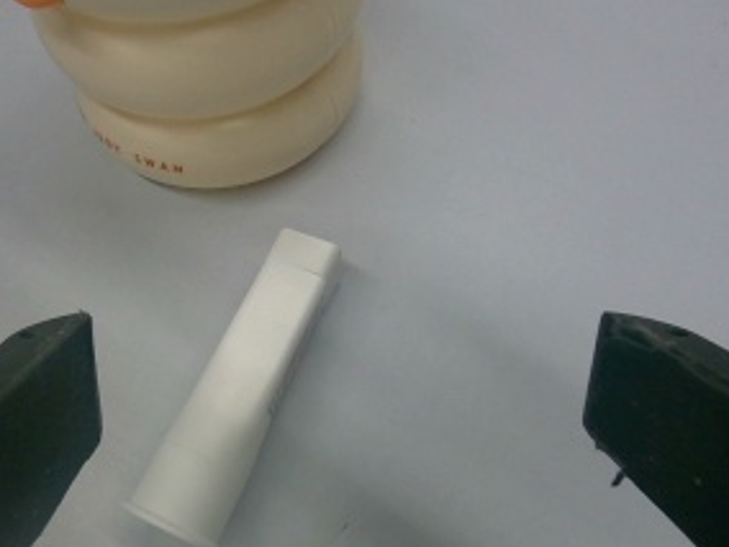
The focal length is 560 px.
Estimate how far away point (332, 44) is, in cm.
16.0
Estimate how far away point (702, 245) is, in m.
0.171
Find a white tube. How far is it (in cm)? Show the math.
Position in the image: (245, 381)
Edge pixels: (170, 531), (308, 236)
Span in the image = √((308 - 170)² + (531 - 236)²) = 326 px
Physical span ≈ 8.5 cm
Depth = focal length × physical span / span in the image = 560 × 8.5 / 326 = 14.6 cm
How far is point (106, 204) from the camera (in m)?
0.199
